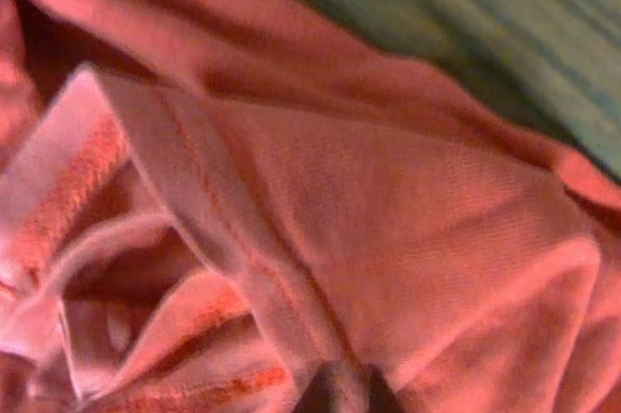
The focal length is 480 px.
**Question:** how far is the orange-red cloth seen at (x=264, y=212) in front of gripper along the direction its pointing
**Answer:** Still 0.7 cm.

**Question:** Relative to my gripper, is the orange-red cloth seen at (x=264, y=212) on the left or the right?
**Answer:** Going by the photo, left.

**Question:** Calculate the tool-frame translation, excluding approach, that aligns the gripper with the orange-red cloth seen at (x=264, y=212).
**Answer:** The gripper should go 1.5 cm left and 3.5 cm up.

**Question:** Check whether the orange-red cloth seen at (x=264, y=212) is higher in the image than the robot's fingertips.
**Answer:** Yes.

